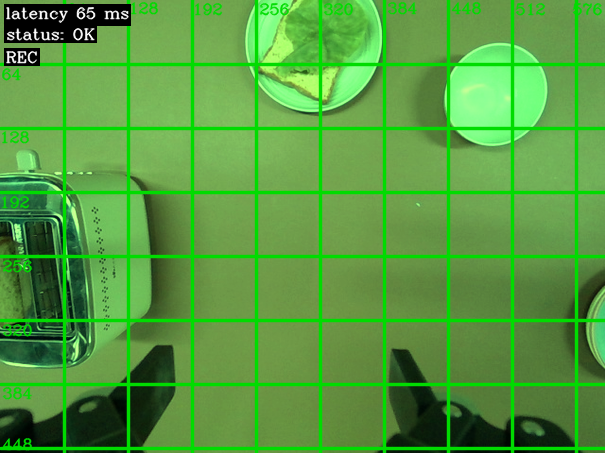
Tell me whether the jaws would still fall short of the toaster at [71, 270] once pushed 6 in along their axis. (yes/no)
yes
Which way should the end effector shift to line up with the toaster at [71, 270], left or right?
left
